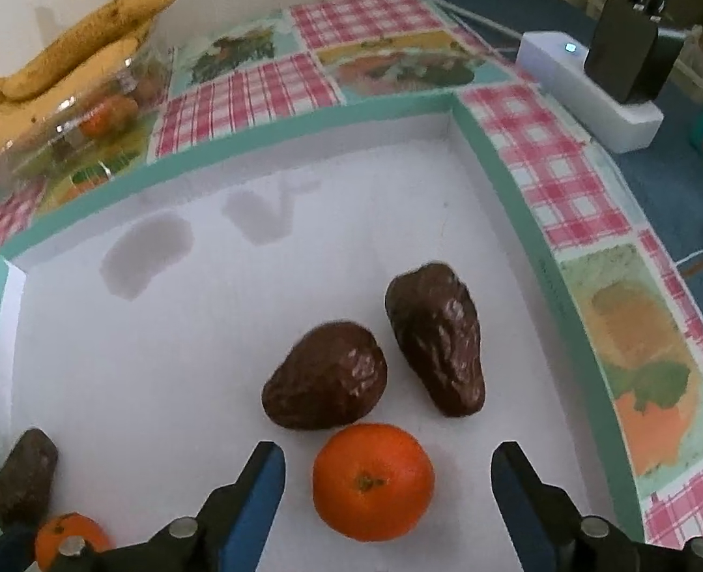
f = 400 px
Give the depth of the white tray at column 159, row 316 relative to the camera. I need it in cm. 17.9 cm
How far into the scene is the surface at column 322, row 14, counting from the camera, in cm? 33.4 cm
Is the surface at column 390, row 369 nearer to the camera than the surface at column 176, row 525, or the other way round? the surface at column 176, row 525
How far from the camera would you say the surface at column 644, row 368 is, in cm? 14.4 cm
